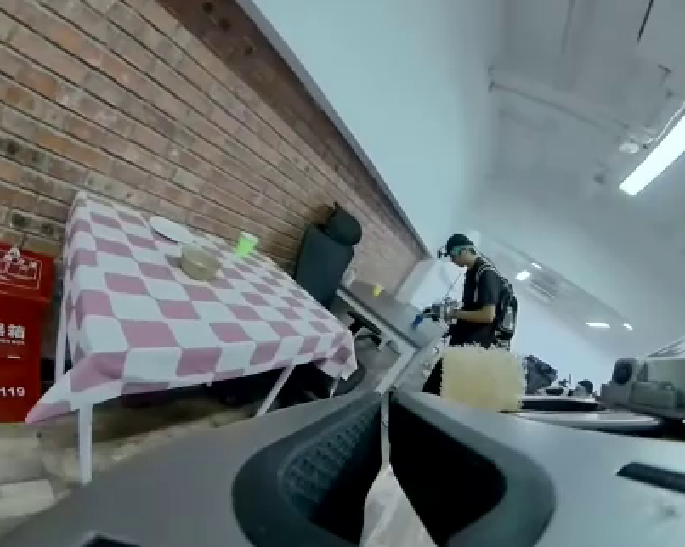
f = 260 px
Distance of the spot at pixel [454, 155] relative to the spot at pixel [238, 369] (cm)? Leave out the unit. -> 224
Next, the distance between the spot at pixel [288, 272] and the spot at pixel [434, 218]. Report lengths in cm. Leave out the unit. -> 165
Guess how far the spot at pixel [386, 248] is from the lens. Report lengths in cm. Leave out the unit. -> 240
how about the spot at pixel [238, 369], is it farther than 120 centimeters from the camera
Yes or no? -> no
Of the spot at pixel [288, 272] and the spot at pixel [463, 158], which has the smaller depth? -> spot at pixel [288, 272]
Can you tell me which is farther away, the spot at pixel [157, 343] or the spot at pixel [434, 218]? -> spot at pixel [434, 218]
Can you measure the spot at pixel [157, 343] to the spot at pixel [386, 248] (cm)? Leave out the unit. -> 217
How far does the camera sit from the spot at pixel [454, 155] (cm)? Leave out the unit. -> 198
